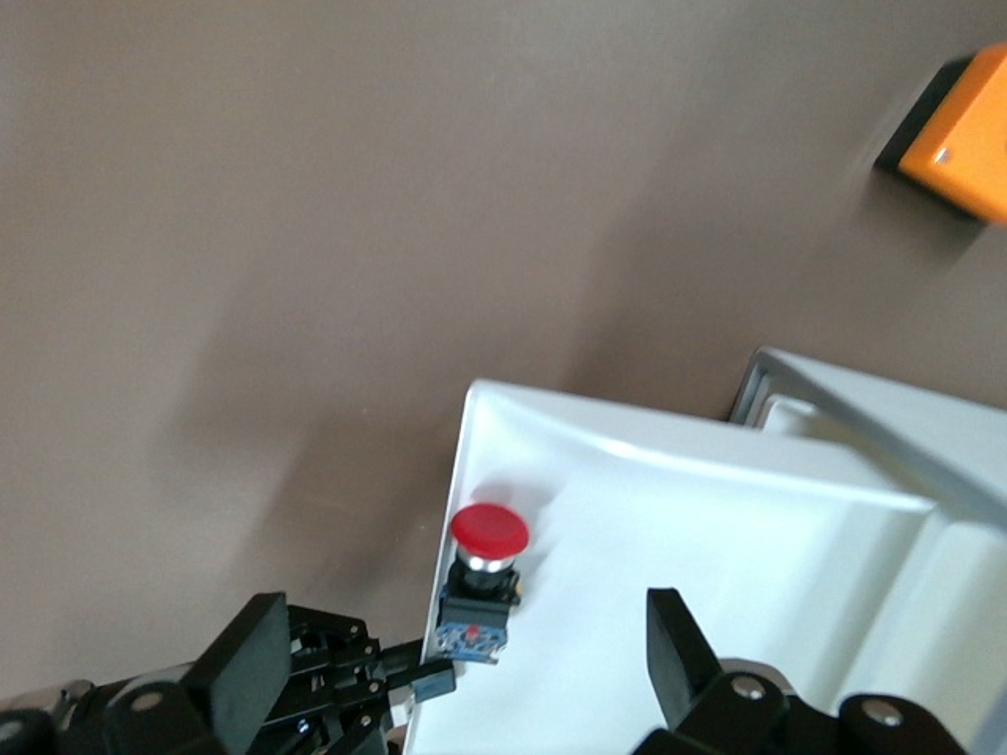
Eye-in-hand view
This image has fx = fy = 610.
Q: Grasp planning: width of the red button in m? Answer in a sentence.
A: The red button is approximately 0.036 meters in width.
